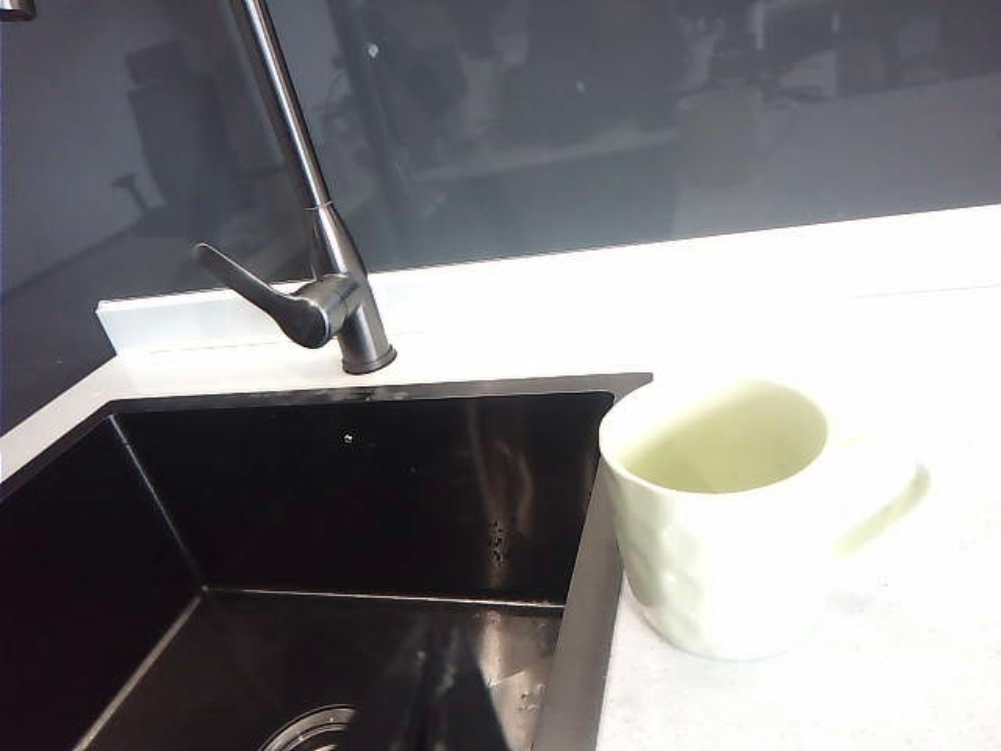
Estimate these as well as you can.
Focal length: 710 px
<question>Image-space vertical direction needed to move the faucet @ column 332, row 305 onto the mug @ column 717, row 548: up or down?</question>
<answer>down</answer>
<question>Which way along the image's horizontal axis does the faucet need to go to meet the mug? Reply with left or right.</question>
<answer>right</answer>
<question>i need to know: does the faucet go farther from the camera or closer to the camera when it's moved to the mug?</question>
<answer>closer</answer>
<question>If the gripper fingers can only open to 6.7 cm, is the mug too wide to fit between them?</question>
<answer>Yes.</answer>
